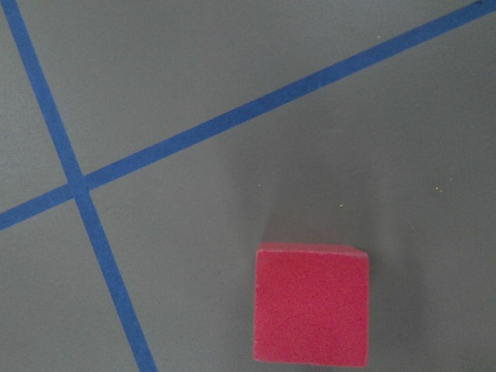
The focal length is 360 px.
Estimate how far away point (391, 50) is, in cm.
21.8
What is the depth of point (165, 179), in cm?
22.1
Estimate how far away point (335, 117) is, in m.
0.218
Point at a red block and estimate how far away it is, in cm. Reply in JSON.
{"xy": [312, 286], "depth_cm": 16.3}
